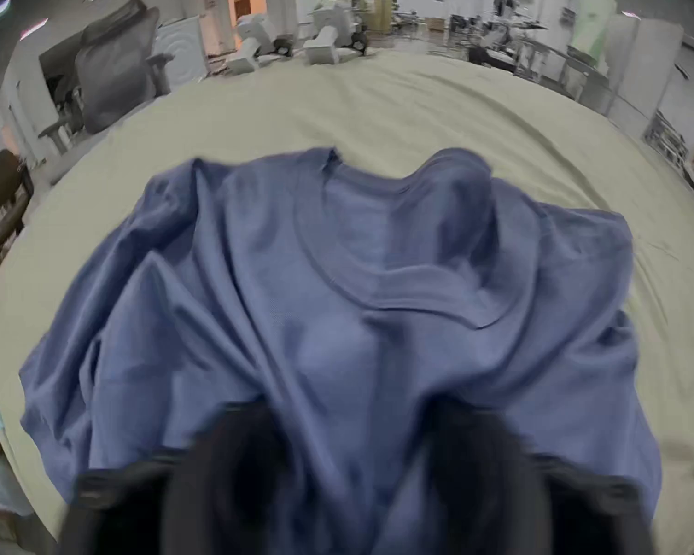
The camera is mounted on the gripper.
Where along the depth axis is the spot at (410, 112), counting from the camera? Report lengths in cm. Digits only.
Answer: 25
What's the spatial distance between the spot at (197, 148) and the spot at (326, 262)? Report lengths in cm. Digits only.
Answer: 21
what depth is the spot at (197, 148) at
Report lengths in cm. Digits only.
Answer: 23
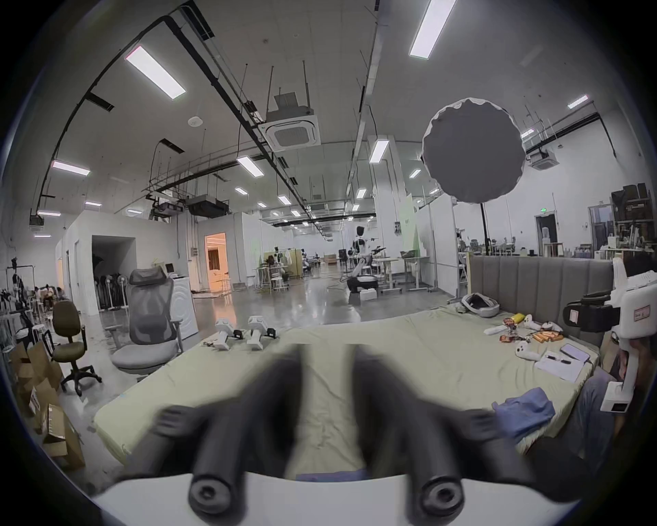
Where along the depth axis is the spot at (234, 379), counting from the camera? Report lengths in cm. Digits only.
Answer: 65
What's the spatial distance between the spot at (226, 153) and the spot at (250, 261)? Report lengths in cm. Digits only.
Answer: 411
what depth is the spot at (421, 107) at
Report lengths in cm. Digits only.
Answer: 401
